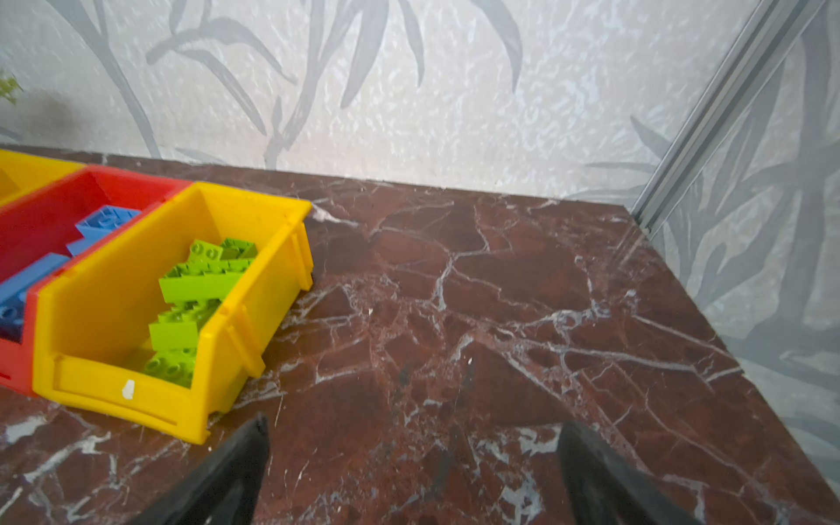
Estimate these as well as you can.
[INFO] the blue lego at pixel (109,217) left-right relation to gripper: left
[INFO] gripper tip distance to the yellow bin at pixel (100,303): 0.248 m
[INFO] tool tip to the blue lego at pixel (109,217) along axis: 0.209 m
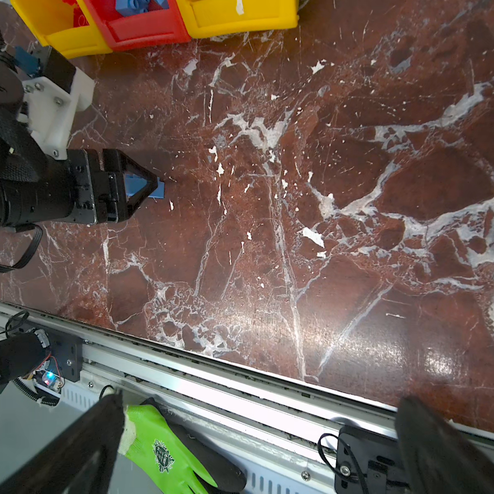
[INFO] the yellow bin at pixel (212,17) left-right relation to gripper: left
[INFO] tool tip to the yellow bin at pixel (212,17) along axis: 0.285 m
